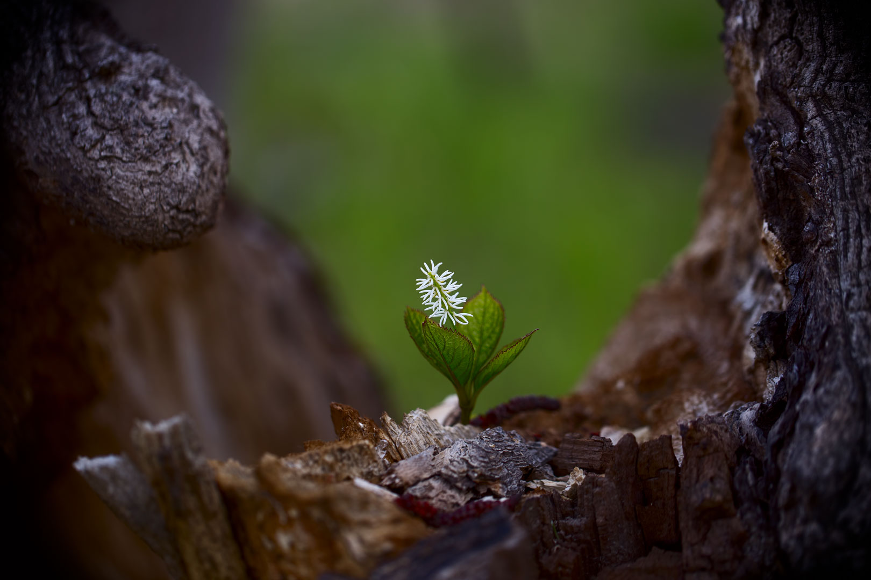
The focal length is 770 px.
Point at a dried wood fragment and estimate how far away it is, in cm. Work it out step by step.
Location: (469, 469)
Opposite edges: (383, 484), (554, 451)
Size in the image = sqrt((554 - 383)^2 + (484 - 451)^2) = 174 px
Actual size ≈ 6.0 cm
Depth = focal length * actual size / size in the image = 770 * 6.0 / 174 = 26.6 cm
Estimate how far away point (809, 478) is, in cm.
22.0
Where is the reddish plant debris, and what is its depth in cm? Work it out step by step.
Location: (454, 514)
Opposite edges: (396, 504), (516, 504)
Size in the image = 516 - 396 = 120 px
Actual size ≈ 3.8 cm
Depth = focal length * actual size / size in the image = 770 * 3.8 / 120 = 24.4 cm
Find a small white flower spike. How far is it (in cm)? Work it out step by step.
Location: (441, 295)
Opposite edges: (423, 262), (458, 324)
Size in the image = sqrt((458 - 423)^2 + (324 - 262)^2) = 71 px
Actual size ≈ 2.6 cm
Depth = focal length * actual size / size in the image = 770 * 2.6 / 71 = 28.2 cm
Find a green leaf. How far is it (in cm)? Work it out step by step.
Location: (483, 325)
Opposite edges: (476, 372), (485, 288)
Size in the image = sqrt((485 - 476)^2 + (372 - 288)^2) = 84 px
Actual size ≈ 3.3 cm
Depth = focal length * actual size / size in the image = 770 * 3.3 / 84 = 30.2 cm
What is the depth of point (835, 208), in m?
0.263
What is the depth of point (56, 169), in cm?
29.7
